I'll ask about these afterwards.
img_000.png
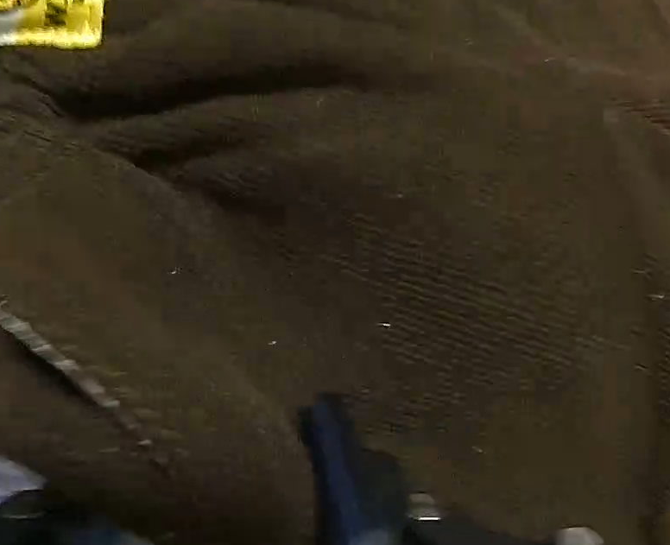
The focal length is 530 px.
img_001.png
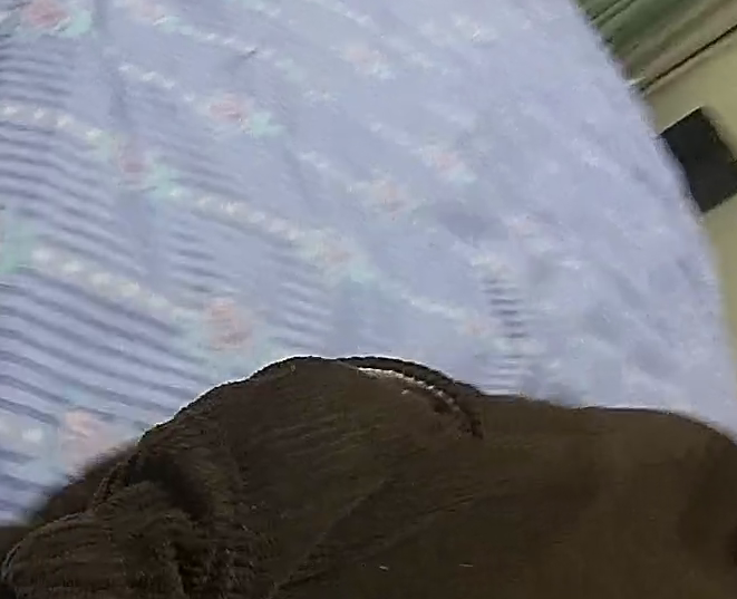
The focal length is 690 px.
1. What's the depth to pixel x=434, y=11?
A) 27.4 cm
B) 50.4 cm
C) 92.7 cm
B
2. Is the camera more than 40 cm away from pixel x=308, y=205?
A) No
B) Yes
A
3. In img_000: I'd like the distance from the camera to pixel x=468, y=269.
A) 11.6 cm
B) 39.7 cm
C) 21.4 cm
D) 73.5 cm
A
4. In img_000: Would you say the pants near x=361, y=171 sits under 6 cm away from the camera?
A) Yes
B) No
B
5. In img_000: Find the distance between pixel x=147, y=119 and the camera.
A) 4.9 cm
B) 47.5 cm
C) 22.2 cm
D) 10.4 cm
D
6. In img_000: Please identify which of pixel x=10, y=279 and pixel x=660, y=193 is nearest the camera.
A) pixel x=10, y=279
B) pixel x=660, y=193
A
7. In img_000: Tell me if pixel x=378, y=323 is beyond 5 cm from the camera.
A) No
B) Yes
B
